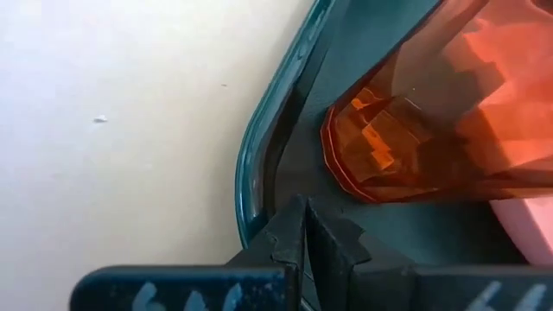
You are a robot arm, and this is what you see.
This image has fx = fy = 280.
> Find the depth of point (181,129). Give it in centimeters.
approximately 12.6 centimeters
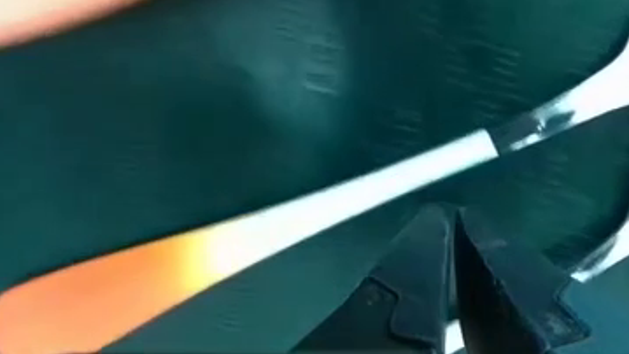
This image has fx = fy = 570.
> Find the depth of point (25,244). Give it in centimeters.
approximately 13.5 centimeters
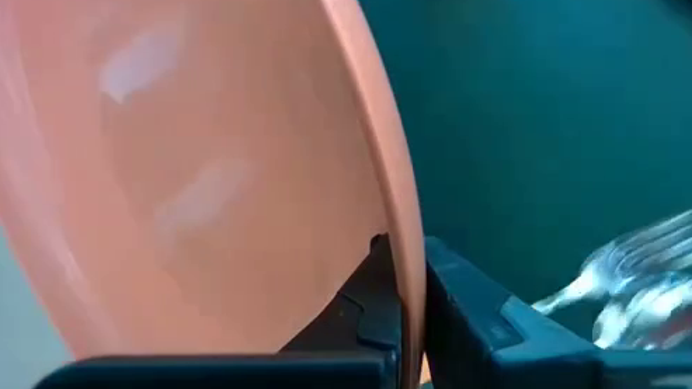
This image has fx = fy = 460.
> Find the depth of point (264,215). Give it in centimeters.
approximately 14.6 centimeters
